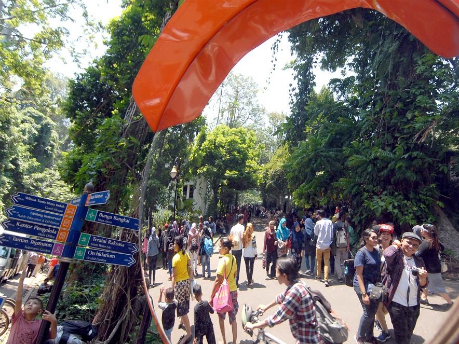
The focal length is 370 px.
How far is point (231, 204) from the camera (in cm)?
151.5
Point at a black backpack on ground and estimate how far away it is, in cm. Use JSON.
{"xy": [78, 330], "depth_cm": 340.1}
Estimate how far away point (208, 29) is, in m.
1.320
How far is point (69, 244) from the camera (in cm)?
253.9
